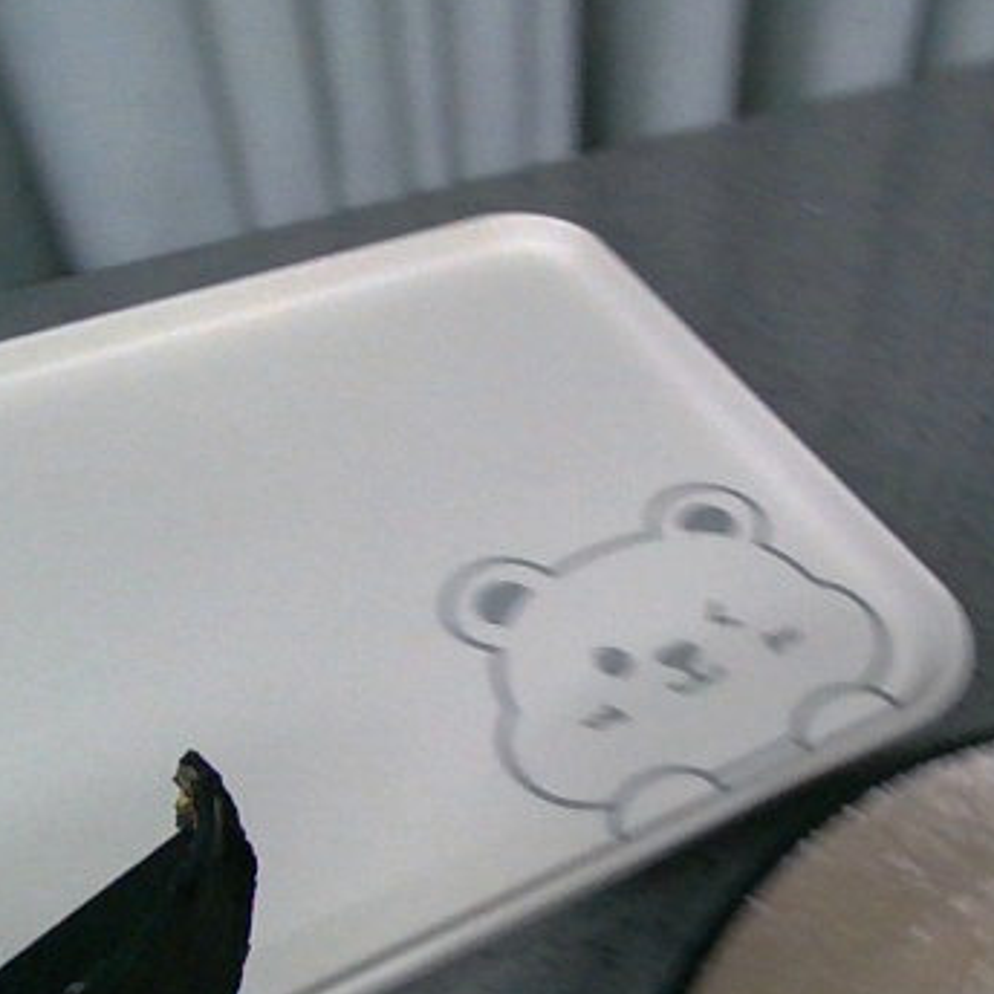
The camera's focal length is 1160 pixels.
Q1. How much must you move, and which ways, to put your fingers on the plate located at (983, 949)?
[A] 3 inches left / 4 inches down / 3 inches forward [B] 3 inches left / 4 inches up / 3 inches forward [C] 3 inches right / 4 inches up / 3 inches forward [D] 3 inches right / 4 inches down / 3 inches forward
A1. D

